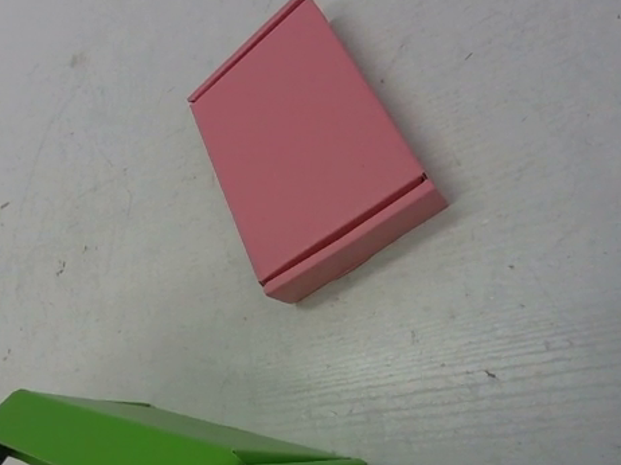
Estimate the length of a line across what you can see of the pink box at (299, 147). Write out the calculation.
True span ≈ 7.6 cm
Edge pixels: (226, 195), (376, 98)
Span in pixels = √((376 − 226)² + (195 − 98)²) = 179 px
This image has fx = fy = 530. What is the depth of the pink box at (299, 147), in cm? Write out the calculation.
Distance from the camera = focal length × true span ÷ span in pixels = 530 × 7.6 ÷ 179 = 22.5 cm
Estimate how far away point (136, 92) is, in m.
0.342
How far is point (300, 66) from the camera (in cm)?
23.3
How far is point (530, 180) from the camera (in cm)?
19.1
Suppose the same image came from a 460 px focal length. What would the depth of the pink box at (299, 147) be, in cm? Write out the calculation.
Distance from the camera = focal length × true span ÷ span in pixels = 460 × 7.6 ÷ 179 = 19.5 cm
